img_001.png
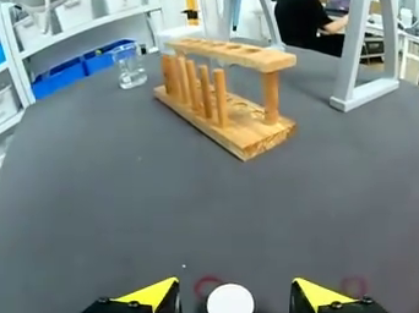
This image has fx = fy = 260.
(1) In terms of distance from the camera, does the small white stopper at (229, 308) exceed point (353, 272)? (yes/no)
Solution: no
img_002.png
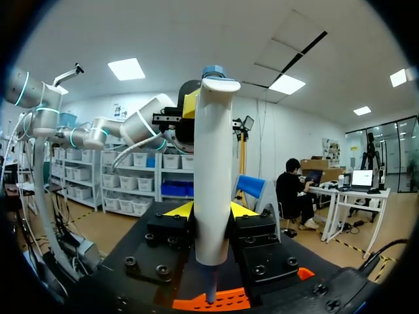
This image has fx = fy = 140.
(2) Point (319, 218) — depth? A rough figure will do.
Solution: 163 centimeters
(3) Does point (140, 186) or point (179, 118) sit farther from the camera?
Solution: point (140, 186)
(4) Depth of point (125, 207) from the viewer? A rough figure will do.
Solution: 192 centimeters
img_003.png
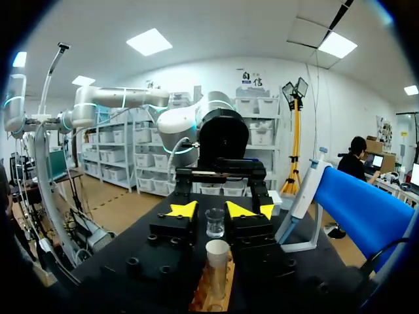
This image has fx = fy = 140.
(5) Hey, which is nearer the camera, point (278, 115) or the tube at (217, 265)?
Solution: the tube at (217, 265)
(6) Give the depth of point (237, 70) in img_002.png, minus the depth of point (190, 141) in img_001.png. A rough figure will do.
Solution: 176 centimeters
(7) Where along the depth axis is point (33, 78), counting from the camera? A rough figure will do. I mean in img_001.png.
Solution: 179 centimeters
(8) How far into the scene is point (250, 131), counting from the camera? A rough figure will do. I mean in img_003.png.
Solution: 175 centimeters
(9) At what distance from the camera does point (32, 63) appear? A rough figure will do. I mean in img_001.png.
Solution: 181 centimeters
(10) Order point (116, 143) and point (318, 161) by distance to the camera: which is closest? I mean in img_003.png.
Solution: point (318, 161)
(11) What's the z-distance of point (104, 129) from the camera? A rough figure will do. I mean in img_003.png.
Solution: 270 centimeters
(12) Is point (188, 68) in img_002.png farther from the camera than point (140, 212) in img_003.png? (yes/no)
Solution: yes
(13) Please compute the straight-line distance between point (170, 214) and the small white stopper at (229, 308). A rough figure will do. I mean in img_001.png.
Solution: 10 centimeters
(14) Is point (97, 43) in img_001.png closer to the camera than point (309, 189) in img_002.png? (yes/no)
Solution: no
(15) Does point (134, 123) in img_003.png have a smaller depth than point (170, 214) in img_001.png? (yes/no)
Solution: no
